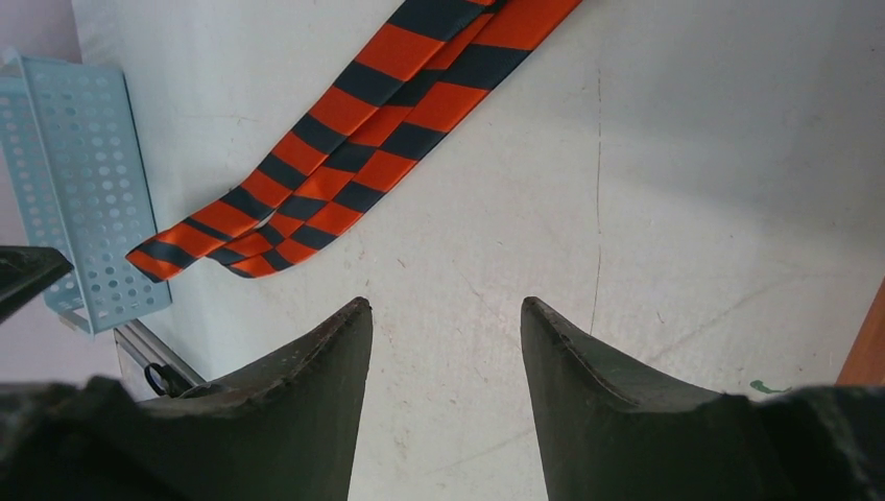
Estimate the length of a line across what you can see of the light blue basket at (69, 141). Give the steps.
Actual size ≈ 27.2 cm
Opposite edges: (51, 59), (108, 328)
Apparent size = sqrt((108 - 51)^2 + (328 - 59)^2) = 275 px
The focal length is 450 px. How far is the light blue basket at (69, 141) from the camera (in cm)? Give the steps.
Depth = focal length * actual size / apparent size = 450 * 27.2 / 275 = 44.5 cm
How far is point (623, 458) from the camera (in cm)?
6.2
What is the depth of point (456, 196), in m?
0.237
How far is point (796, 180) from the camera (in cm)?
14.8
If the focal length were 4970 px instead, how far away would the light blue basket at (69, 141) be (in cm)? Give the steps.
Depth = focal length * actual size / apparent size = 4970 * 27.2 / 275 = 491.6 cm
